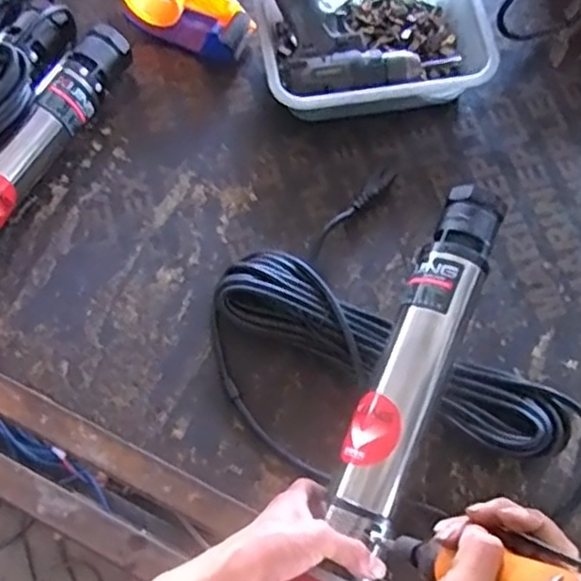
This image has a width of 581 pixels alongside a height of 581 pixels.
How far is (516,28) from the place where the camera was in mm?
857

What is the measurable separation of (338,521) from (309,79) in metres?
0.464

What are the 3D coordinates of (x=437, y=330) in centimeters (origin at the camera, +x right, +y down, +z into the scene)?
(12.8, 3.6, 60.1)

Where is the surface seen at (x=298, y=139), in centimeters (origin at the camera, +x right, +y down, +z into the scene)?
(0.8, -16.7, 77.5)

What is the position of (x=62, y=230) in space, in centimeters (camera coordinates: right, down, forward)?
(-24.6, -6.3, 72.6)

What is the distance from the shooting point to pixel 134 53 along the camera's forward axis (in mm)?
822

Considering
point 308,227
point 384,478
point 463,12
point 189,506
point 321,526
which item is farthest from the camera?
point 463,12

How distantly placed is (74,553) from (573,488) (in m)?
1.094

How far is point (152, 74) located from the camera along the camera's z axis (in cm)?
79.6

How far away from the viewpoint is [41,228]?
728 mm

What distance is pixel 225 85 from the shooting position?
2.645ft

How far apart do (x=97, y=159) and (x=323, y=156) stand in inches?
9.93

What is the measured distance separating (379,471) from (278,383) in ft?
0.488

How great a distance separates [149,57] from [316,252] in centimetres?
32.4

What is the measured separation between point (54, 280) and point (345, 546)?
403mm

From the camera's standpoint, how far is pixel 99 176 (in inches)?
29.73

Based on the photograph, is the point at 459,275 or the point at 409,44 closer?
the point at 459,275

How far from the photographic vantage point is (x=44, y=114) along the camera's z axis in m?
0.722

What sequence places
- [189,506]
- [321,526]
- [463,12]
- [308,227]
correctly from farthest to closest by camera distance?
1. [463,12]
2. [308,227]
3. [189,506]
4. [321,526]

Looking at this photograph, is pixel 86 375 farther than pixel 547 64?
No

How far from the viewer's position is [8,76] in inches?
26.60

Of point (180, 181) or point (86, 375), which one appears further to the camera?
point (180, 181)

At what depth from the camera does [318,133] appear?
77.7cm
